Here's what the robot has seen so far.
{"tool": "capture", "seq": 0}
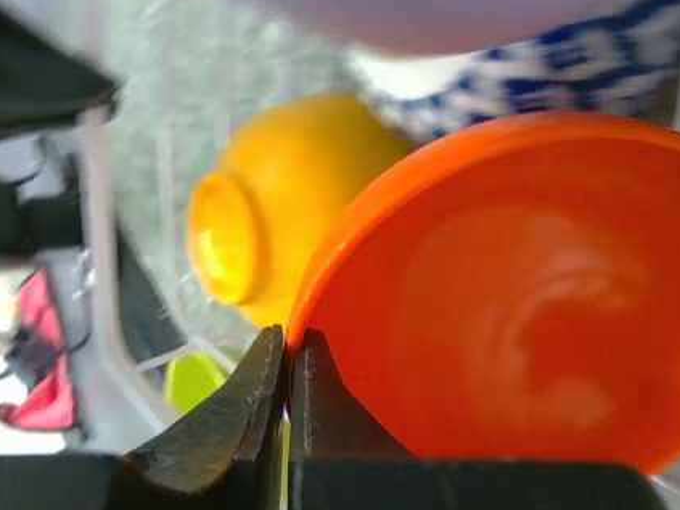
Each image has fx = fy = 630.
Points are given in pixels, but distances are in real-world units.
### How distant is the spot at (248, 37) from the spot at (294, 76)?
~6 cm

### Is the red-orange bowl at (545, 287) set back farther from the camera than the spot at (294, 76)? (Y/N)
N

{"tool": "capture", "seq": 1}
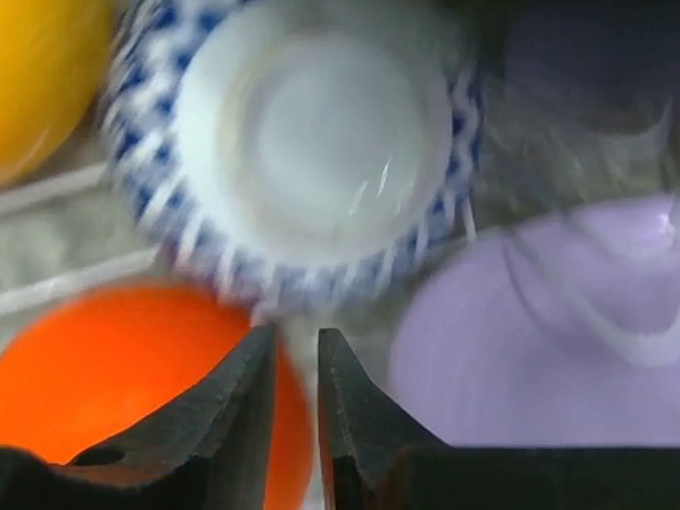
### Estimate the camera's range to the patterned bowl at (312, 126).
~15 cm

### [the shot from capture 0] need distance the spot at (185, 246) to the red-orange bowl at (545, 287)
~38 cm

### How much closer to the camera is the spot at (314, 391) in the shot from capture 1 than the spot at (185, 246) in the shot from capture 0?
26 cm

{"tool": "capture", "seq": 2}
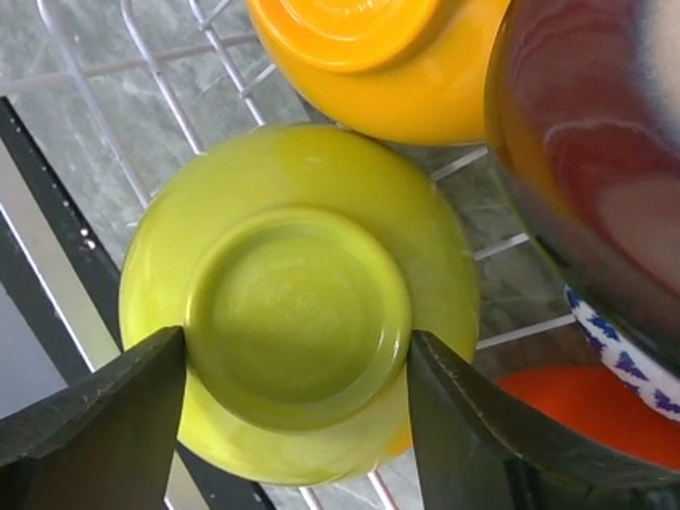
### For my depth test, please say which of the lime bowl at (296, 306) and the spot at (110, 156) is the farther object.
The spot at (110, 156)

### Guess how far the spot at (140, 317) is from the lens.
~15 cm

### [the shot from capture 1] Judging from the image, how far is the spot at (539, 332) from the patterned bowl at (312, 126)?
~14 cm

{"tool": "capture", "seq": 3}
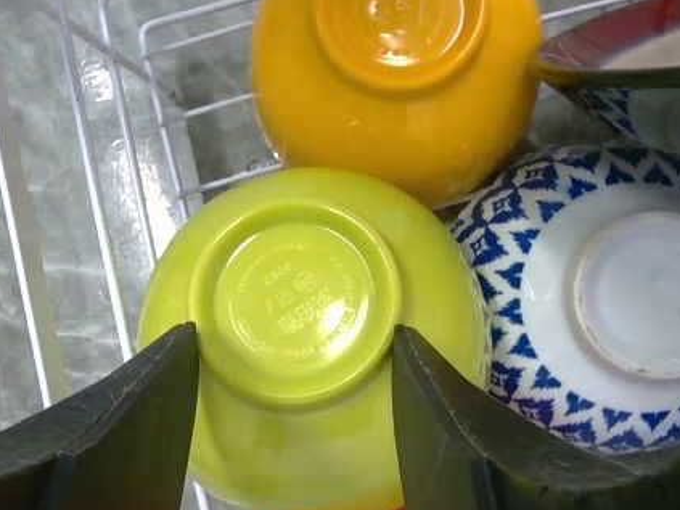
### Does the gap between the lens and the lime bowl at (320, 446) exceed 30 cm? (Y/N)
N

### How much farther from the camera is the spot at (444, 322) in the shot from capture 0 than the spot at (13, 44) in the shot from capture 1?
3 cm

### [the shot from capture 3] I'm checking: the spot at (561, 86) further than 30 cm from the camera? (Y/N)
N

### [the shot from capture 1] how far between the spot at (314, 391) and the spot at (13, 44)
~15 cm

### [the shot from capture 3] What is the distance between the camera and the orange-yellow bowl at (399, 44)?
~19 cm

